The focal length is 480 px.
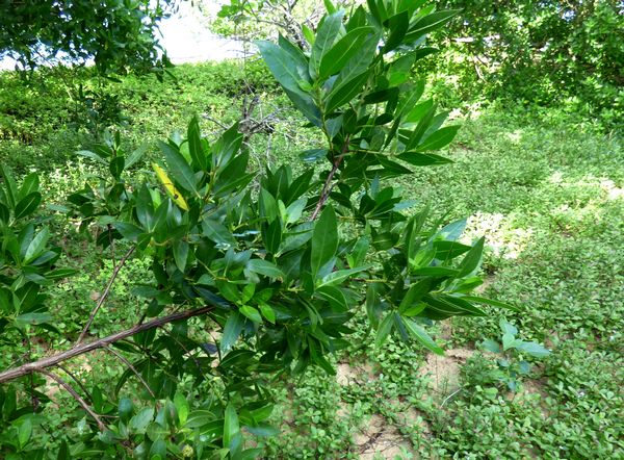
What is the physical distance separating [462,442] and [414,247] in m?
1.71

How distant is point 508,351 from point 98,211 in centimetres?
237

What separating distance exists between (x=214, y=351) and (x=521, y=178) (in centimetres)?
449

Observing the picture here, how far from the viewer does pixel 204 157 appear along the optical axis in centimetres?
83

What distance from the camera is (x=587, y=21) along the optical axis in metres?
6.30

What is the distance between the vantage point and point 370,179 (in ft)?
3.44

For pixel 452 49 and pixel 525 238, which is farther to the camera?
pixel 452 49

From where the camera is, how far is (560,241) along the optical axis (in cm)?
361

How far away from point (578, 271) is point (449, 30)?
540 cm

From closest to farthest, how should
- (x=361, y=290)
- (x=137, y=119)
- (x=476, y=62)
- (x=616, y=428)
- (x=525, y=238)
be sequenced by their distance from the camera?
(x=361, y=290) → (x=616, y=428) → (x=525, y=238) → (x=137, y=119) → (x=476, y=62)

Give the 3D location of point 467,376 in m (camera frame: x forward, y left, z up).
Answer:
(2.54, -0.83, -0.78)

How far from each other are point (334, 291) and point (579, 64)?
23.7 ft

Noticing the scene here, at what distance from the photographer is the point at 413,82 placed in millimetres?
954

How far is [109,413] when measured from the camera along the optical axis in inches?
43.2

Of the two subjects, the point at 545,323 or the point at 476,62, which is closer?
the point at 545,323

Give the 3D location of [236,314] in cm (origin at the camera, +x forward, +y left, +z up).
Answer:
(83, 13, -15)

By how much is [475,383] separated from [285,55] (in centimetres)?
224

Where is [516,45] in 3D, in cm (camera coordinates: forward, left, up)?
(680, -292, 263)

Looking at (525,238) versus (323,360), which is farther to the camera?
(525,238)

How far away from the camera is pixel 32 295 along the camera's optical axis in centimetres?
94

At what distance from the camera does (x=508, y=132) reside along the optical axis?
20.2 feet

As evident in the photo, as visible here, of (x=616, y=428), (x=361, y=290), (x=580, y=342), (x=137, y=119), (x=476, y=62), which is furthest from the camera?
(x=476, y=62)

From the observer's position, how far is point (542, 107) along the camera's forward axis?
6660mm
